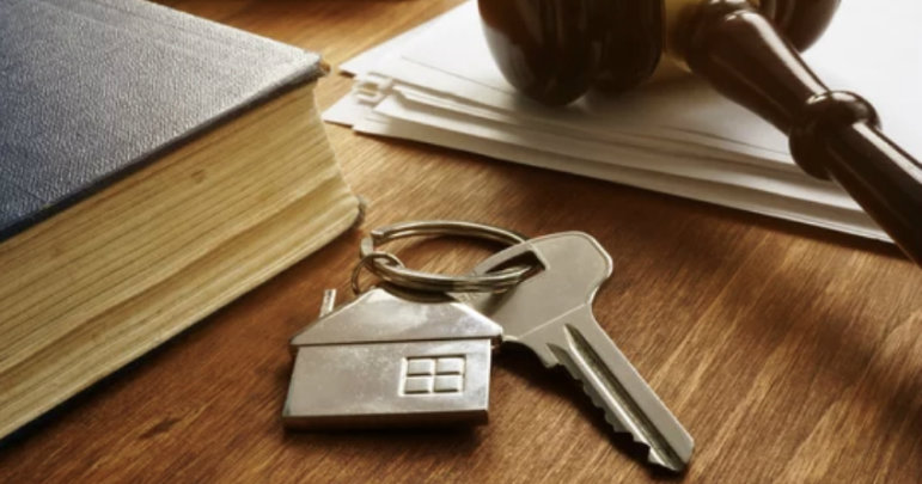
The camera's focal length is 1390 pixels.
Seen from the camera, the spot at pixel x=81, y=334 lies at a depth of 9.3 inches.
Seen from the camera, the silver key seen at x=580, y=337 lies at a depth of 9.3 inches.
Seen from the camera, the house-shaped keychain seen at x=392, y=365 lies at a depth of 9.1 inches.
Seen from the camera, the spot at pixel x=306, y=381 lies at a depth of 9.0 inches.
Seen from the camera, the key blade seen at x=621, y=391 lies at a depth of 8.9 inches.
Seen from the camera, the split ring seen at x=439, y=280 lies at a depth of 9.5 inches.
